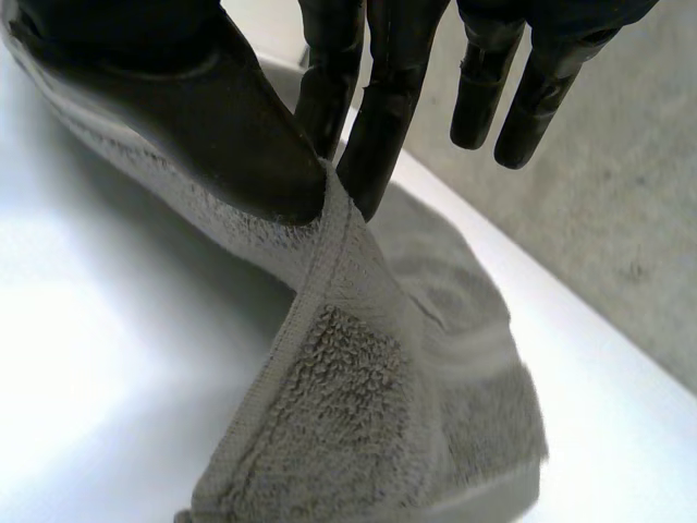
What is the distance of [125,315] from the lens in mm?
281

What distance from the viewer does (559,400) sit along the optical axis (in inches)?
15.98

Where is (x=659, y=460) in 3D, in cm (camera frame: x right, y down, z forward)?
(29.6, 19.0, 39.9)

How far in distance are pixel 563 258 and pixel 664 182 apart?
0.15 metres

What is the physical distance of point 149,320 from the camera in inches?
11.20

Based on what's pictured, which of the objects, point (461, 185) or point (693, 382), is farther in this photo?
point (461, 185)

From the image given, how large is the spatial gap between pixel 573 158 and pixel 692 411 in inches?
13.65

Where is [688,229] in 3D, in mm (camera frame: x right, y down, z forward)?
(423, -35, 522)

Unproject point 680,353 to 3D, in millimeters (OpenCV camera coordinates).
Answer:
(419, 120, 531)

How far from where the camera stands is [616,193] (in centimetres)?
57.0

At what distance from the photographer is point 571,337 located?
1.666ft

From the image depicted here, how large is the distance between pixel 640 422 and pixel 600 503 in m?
0.15

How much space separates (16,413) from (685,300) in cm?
66.7

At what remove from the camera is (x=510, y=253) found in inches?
24.51

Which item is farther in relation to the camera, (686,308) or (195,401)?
(686,308)

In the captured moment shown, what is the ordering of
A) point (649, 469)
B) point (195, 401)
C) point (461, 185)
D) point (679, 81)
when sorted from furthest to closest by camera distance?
point (461, 185) > point (679, 81) > point (649, 469) > point (195, 401)

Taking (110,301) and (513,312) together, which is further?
(513,312)

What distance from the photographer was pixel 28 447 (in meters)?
0.21

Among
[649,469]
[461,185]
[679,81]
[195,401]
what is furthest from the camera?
[461,185]

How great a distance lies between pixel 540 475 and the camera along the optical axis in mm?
327

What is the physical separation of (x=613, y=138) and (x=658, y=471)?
1.330ft

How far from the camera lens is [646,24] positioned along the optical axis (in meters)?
0.54

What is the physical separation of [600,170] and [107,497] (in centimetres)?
64.3
